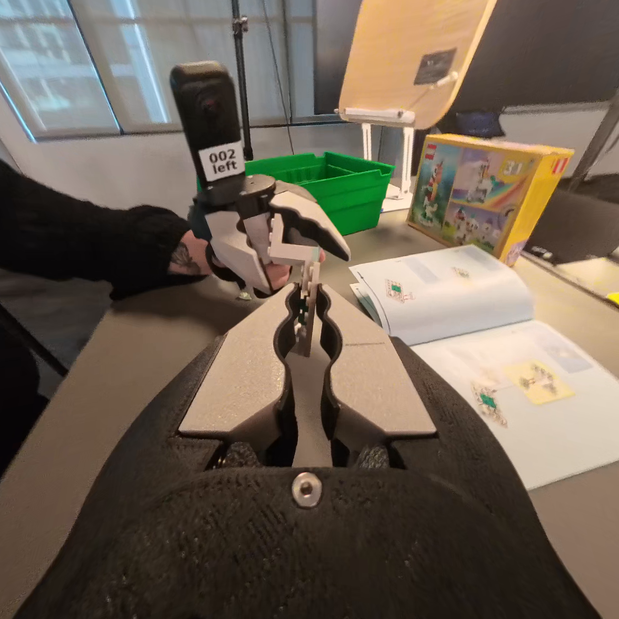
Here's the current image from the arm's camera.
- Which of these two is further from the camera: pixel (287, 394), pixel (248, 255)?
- Pixel (248, 255).
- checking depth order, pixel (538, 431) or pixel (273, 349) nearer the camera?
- That's pixel (273, 349).
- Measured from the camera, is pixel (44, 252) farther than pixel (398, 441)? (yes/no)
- yes
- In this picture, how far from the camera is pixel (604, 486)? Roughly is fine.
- Close to 17 centimetres.
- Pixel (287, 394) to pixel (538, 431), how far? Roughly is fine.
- Looks like 22 centimetres.
